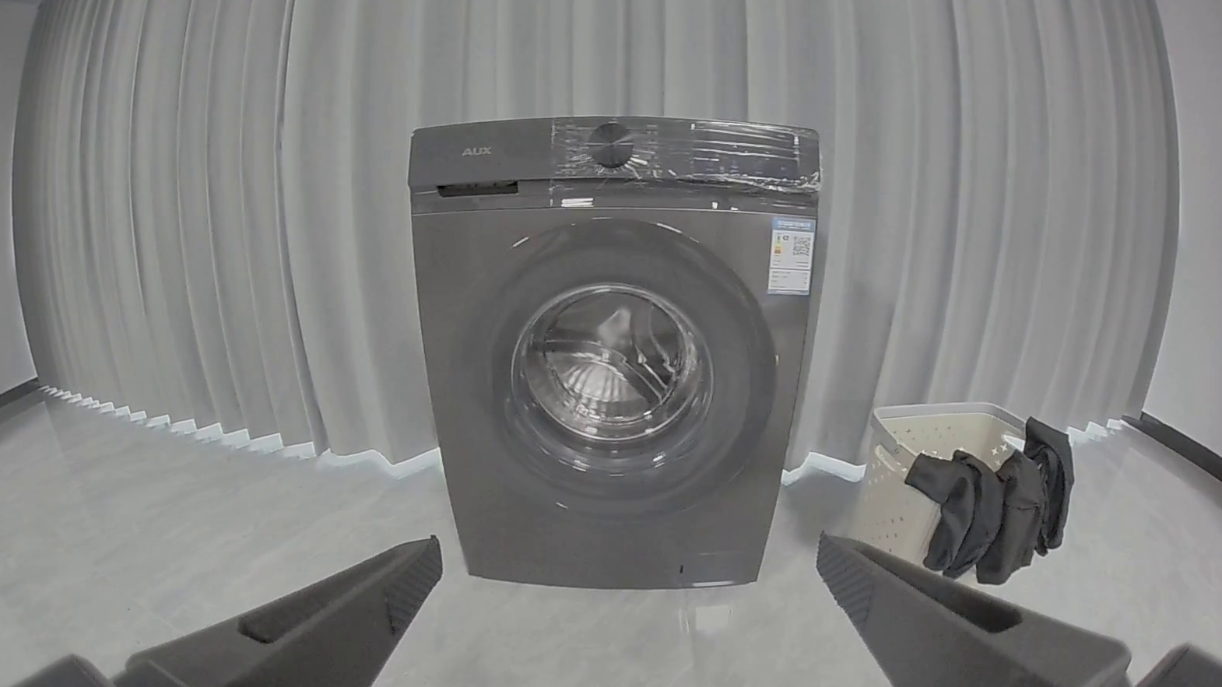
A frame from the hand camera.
Prompt: Planning a pinch grasp: is the washing machine narrower than the 11 inches finger gap?
a. No
b. Yes
Response: a.

